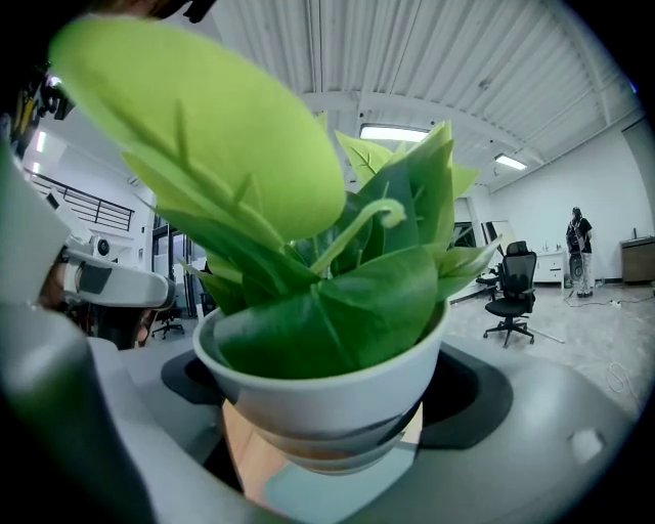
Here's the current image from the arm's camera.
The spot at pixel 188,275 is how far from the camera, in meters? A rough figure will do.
~3.28 meters
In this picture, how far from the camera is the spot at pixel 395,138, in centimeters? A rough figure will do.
~146 centimeters
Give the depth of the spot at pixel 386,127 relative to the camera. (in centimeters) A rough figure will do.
~130 centimeters
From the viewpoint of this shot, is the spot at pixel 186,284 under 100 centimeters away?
no
